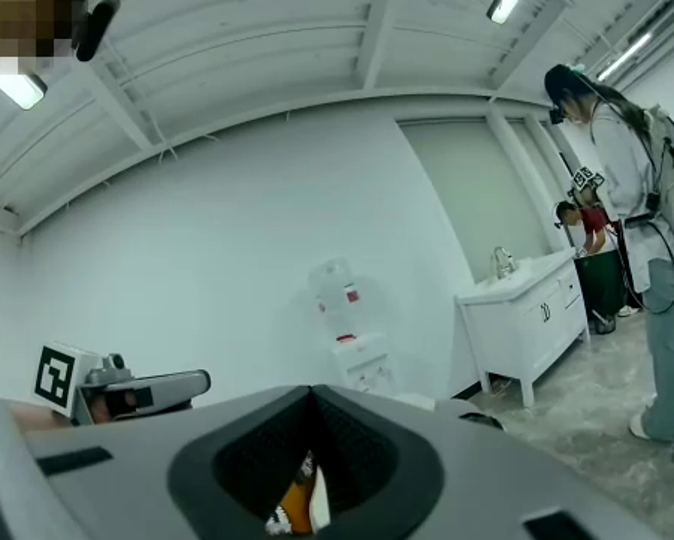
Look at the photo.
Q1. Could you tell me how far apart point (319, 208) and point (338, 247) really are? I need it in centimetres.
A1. Around 32.9 centimetres.

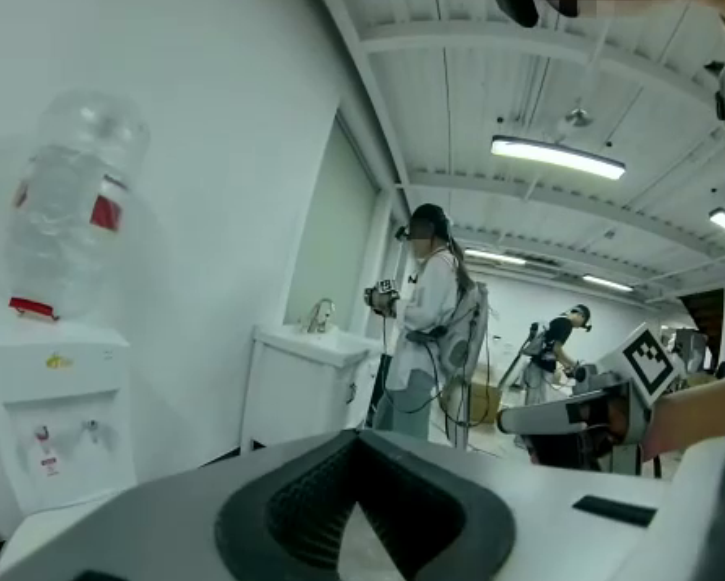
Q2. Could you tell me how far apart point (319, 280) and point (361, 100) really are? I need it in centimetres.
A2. Around 163.0 centimetres.

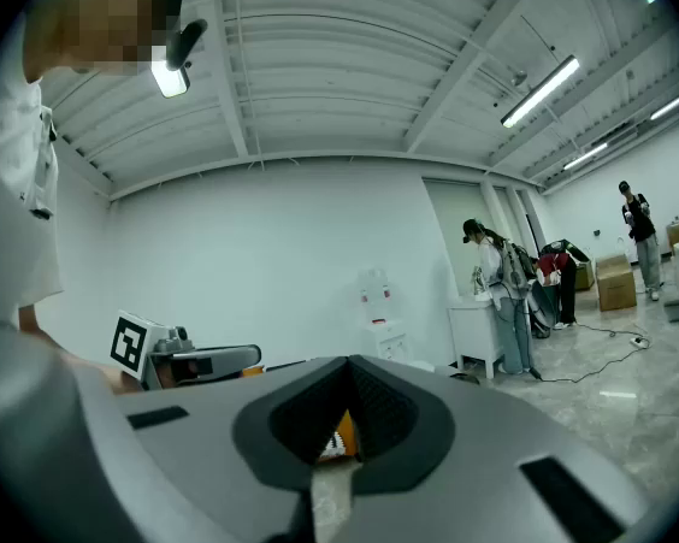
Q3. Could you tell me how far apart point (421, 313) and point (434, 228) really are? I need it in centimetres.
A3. Around 106.2 centimetres.

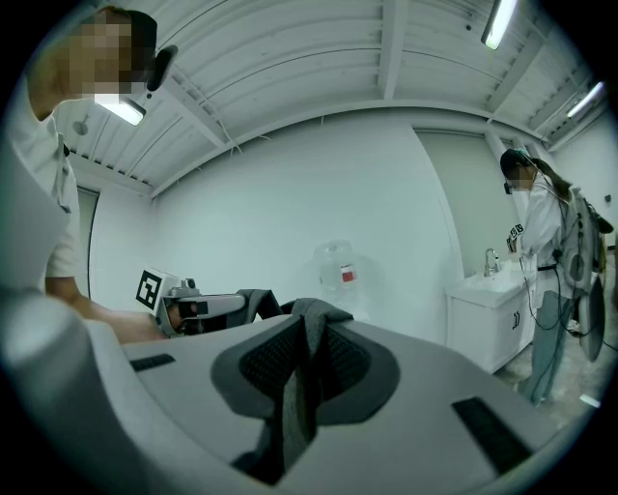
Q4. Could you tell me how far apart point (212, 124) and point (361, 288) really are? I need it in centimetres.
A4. Around 225.3 centimetres.

